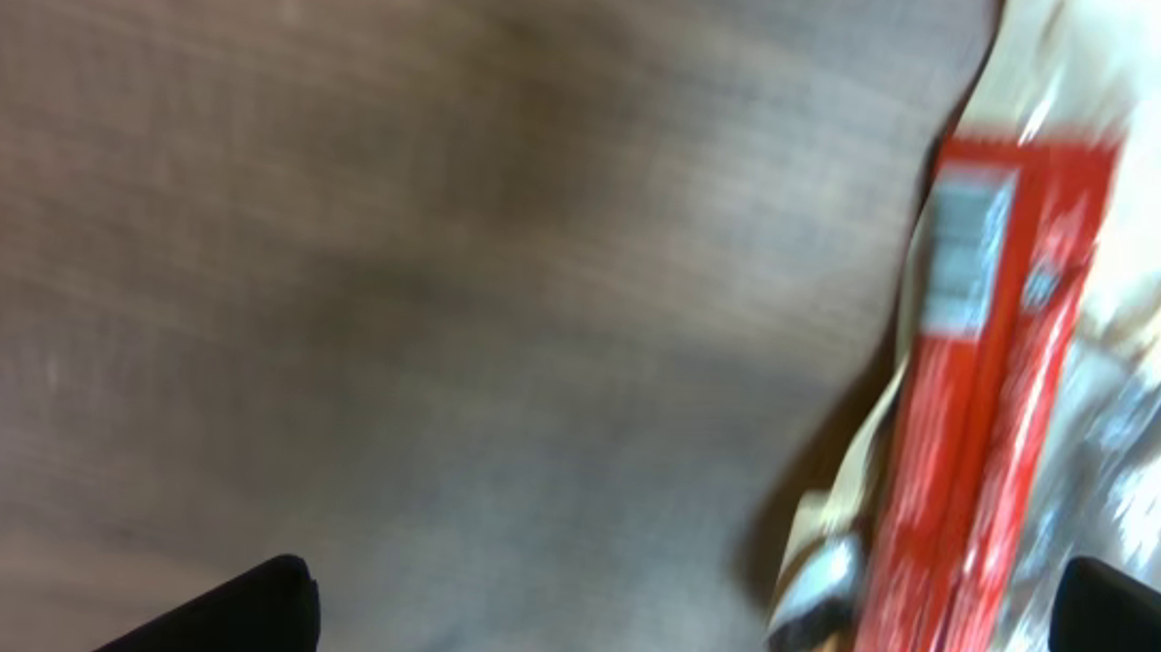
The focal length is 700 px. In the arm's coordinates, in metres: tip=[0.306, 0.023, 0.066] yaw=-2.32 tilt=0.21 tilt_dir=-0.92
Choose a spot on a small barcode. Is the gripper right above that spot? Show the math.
Small barcode: at (969, 195)
Where the gripper would land: (660, 413)
Error right in the picture ~ 0.065 m
Error up in the picture ~ 0.052 m
Picture right, in the arm's axes = (cos(yaw), sin(yaw)) = (cos(-2.32), sin(-2.32)) = (-0.681, -0.732)
Picture up, in the arm's axes = (-sin(yaw), cos(yaw)) = (0.732, -0.681)
Move = error right * picture right + error up * picture up = 0.065 * (-0.681, -0.732) + 0.052 * (0.732, -0.681) = (-0.006, -0.083) m
Goal = tip + move = (0.306, 0.023) + (-0.006, -0.083) = (0.300, -0.060) m
Length of the move = sqrt((-0.006)**2 + (-0.083)**2) = 0.083 m
Lined up (within 0.02 m)? 0.083 >= 0.02, so no
